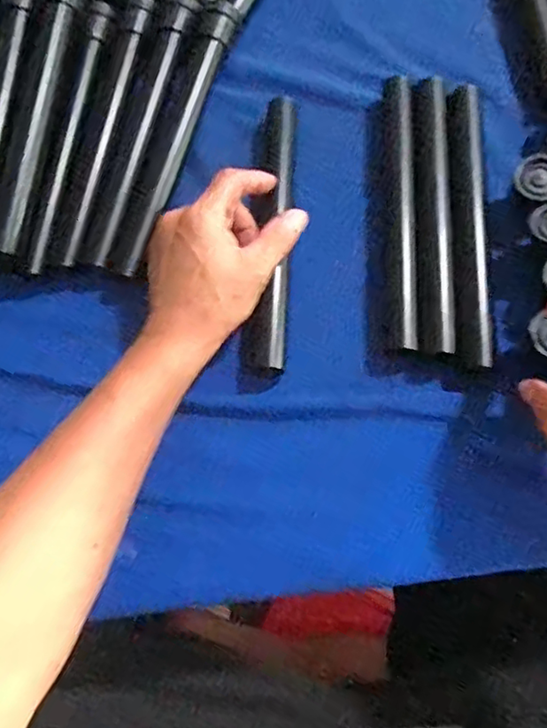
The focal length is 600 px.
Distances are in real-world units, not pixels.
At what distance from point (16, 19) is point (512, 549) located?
1.770 feet

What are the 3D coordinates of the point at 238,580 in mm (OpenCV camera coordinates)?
(-23, 143, 396)

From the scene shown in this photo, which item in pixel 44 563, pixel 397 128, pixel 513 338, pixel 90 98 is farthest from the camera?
pixel 90 98

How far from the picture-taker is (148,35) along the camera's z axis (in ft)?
1.66

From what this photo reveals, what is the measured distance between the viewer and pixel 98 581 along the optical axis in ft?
1.11

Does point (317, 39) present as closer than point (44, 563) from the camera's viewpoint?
No

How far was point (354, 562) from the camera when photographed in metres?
0.39

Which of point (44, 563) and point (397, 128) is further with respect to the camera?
point (397, 128)

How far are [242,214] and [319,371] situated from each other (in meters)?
0.13

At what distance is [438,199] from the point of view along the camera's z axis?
0.43m

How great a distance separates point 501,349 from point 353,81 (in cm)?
24.8

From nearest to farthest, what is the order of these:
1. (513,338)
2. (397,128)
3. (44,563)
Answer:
(44,563)
(513,338)
(397,128)

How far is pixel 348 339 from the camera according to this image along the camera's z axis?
1.373 feet

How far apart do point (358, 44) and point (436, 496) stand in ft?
1.19

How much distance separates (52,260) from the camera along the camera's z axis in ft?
1.52

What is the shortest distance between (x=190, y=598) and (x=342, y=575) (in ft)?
0.33

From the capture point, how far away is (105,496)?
34.0cm

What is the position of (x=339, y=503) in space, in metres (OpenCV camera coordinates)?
(0.044, 0.094, 0.402)

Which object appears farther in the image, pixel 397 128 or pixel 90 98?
pixel 90 98

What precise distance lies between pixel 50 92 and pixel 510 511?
45.6 centimetres

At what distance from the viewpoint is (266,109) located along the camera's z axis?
48.0cm

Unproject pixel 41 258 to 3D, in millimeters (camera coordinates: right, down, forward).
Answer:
(-175, -79, 462)

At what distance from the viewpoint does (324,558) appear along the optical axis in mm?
395
